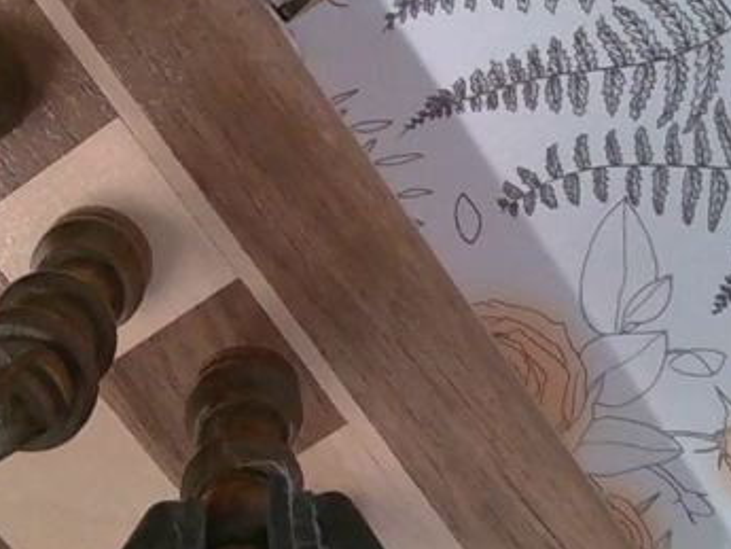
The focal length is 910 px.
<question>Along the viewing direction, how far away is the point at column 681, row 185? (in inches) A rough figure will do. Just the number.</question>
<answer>7</answer>
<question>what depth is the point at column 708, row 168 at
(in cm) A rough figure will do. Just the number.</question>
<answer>17</answer>
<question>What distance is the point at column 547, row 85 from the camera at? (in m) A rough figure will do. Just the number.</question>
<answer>0.16</answer>
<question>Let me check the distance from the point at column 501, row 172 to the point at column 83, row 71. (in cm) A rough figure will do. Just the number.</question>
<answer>8</answer>
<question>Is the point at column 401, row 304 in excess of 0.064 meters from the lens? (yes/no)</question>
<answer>Yes</answer>
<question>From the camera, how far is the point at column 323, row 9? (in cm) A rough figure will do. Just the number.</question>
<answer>15</answer>
